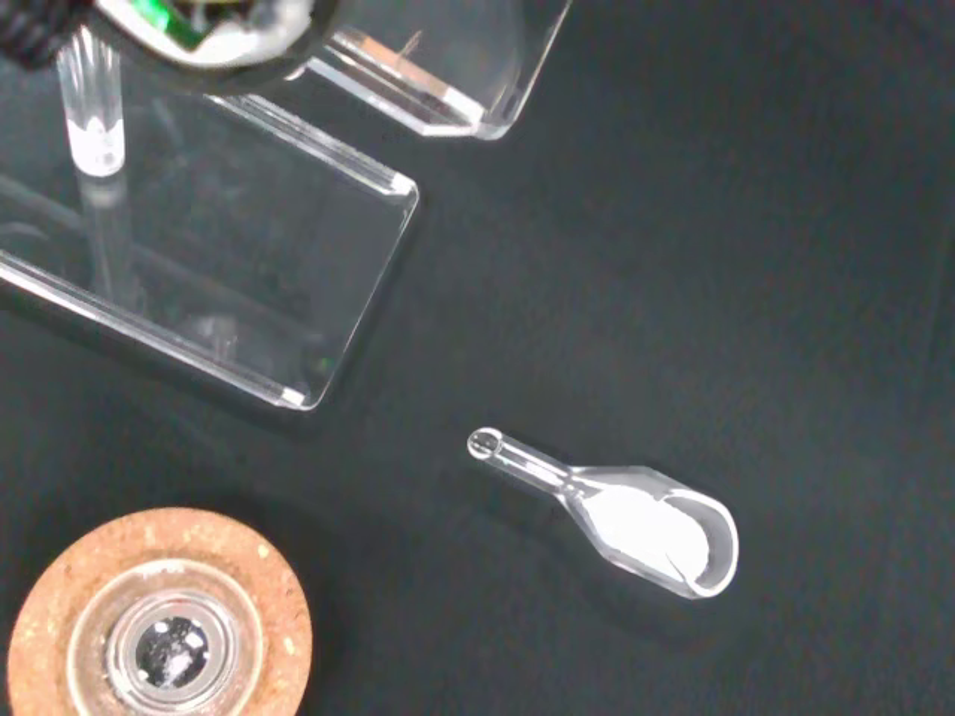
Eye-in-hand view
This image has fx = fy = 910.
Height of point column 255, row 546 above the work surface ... 1.1 in
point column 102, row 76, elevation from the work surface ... 2.4 in
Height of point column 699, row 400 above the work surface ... 0.0 in
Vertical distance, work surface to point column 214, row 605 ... 1.1 in
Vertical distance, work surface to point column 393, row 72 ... 6.8 in
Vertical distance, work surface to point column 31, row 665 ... 0.9 in
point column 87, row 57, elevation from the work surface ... 2.8 in
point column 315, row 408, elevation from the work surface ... 0.0 in
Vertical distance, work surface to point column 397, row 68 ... 6.8 in
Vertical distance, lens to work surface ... 11.9 in
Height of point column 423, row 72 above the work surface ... 6.9 in
